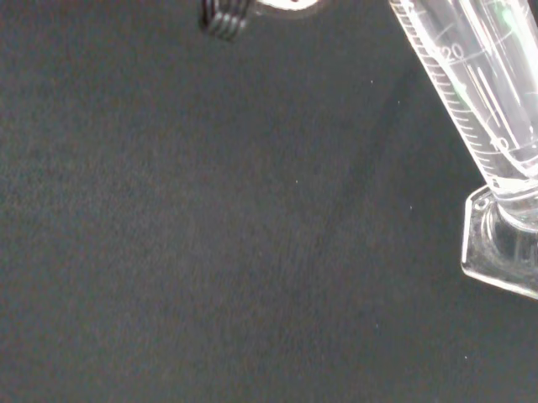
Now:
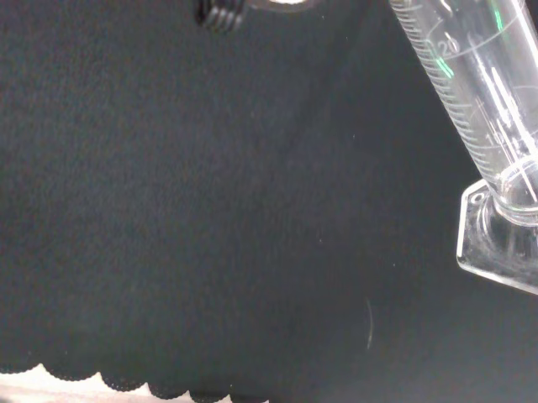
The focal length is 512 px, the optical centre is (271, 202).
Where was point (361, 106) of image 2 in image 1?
[416, 175]
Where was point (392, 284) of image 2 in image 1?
[463, 382]
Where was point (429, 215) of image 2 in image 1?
[503, 300]
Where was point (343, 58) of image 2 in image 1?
[394, 124]
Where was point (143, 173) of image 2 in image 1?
[179, 244]
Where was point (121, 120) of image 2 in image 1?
[158, 188]
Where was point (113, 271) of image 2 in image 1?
[144, 354]
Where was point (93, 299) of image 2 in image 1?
[121, 386]
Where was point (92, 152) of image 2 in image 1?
[127, 221]
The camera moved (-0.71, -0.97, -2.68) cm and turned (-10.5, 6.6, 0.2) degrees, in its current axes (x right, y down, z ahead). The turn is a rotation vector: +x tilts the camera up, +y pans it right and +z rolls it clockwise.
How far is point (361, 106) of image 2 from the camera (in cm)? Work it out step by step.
In image 1: (416, 175)
Lens distortion: small
With the camera's turn undone = (416, 175) rotated by (10.5, -6.6, -0.2) degrees = (357, 80)
Shift in y = 80 - 106 = -26 px
Pixels from centre = 80 - 202 = -122 px
Depth = (focal length × move down - pixels from centre × move ahead) / shift = (512 × (-0.97) - (-122) × (-2.68)) / (-26) = (-496.64 - 326.96) / (-26) = -823.6 / (-26) = 31.7 cm
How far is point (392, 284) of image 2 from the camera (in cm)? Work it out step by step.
In image 1: (463, 382)
Lens distortion: small
With the camera's turn undone = (463, 382) rotated by (10.5, -6.6, -0.2) degrees = (392, 277)
Shift in y = 277 - 284 = -7 px, too small to triangulate
Depth by eye ≈ 40.4 cm
